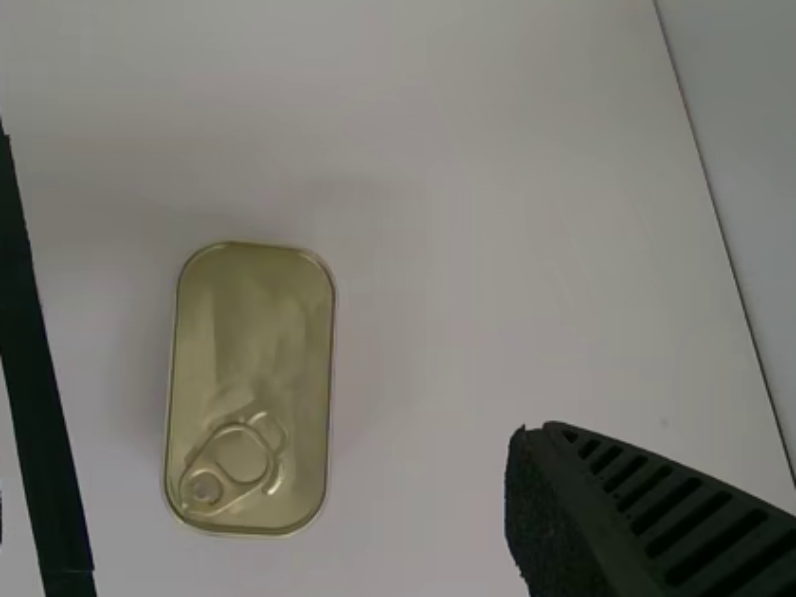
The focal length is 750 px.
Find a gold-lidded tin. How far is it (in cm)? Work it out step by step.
Location: (249, 419)
Edges: (241, 534), (262, 245)
Size in the image = √((262 - 241)² + (534 - 245)²) = 290 px
Actual size ≈ 9.9 cm
Depth = focal length · actual size / size in the image = 750 · 9.9 / 290 = 25.6 cm
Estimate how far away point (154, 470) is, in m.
0.293
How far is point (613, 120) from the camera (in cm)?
34.0
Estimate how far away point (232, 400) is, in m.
0.254
